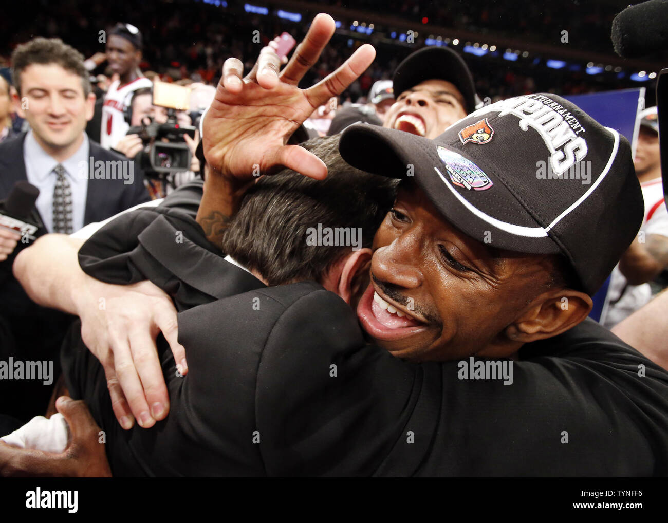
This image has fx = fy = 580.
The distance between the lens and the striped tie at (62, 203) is 2.088 m.
